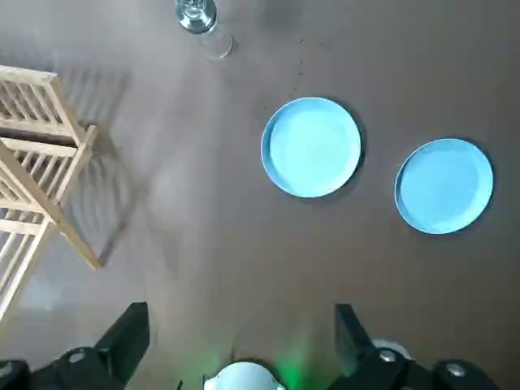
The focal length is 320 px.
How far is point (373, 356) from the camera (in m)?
0.096
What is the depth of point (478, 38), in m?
0.556
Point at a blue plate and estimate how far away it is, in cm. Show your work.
Pixel: (311, 140)
Opposite edges: (310, 97), (310, 197)
Size in the image = 197 − 97 = 100 px
True size ≈ 18.6 cm
Distance = focal length × true size / size in the image = 320 × 18.6 / 100 = 59.5 cm
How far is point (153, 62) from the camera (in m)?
0.575
